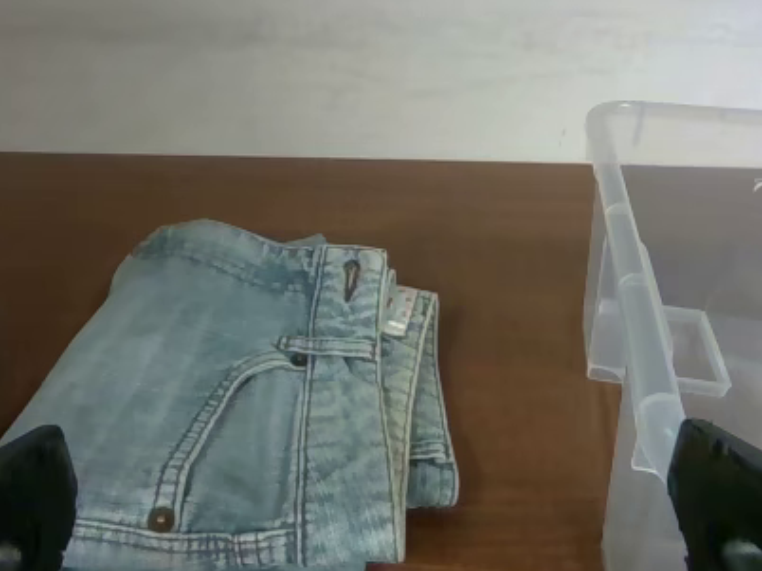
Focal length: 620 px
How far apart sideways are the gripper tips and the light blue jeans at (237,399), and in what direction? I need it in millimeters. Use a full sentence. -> The left-right offset of the light blue jeans at (237,399) with respect to the end effector is 67 millimeters to the left.
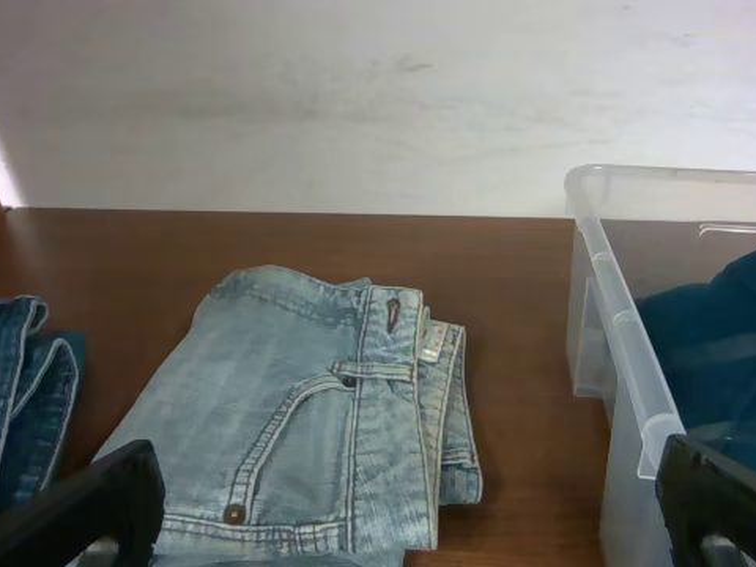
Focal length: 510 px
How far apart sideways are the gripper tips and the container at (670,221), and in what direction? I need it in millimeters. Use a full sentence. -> The left-right offset of the container with respect to the end effector is 181 millimeters to the right.
